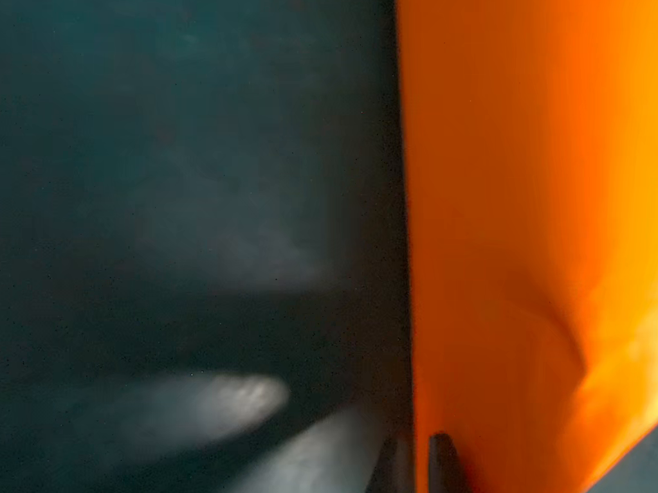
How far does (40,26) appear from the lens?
7.4 cm

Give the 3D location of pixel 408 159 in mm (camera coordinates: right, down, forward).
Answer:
(18, -18, 95)

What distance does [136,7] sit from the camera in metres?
0.08

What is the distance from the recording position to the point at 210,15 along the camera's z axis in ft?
0.27

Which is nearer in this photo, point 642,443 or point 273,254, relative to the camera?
point 273,254

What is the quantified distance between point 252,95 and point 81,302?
0.146ft

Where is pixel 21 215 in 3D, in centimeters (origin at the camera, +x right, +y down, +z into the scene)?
(-4.5, -0.5, 7.7)

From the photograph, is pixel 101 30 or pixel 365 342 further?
pixel 365 342

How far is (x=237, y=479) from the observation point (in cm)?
10.0

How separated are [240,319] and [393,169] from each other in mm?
46

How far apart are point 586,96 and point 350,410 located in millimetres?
85

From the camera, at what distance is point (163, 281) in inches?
3.43

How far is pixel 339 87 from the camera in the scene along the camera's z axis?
94 mm

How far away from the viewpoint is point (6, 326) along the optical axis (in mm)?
79

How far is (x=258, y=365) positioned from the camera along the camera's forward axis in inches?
3.83

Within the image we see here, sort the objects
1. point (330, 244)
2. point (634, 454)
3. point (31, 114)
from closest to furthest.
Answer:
point (31, 114) < point (330, 244) < point (634, 454)

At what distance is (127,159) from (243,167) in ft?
0.06

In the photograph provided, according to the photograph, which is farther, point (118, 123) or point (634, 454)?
point (634, 454)

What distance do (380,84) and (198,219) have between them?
0.157 ft

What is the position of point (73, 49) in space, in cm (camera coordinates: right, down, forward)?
(-3.8, -2.9, 7.6)

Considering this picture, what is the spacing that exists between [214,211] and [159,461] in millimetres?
45

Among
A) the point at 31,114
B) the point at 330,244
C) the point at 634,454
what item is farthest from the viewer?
the point at 634,454

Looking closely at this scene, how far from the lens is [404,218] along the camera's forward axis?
0.11 meters
